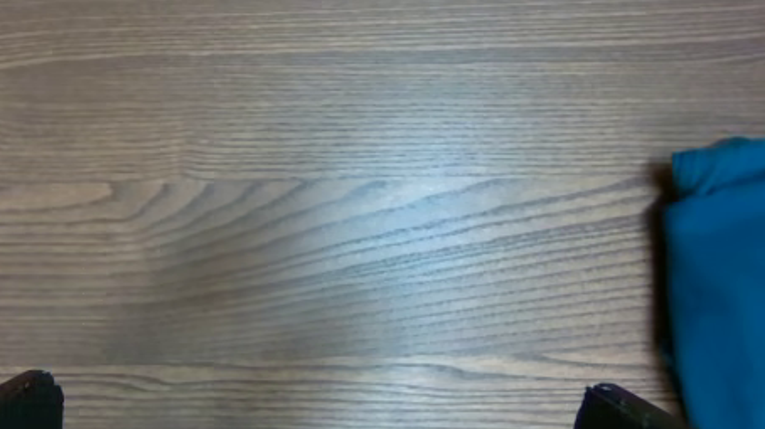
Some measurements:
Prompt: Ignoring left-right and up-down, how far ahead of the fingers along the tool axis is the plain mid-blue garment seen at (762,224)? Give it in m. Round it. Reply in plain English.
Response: The axial distance from the jaws to the plain mid-blue garment seen at (762,224) is 0.24 m.

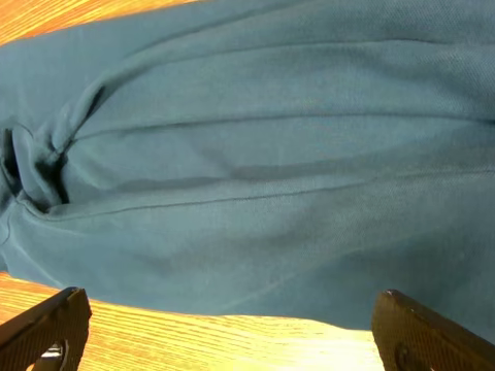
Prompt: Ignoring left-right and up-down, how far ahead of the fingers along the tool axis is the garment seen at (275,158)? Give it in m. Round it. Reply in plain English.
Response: The axial distance from the jaws to the garment seen at (275,158) is 0.15 m.

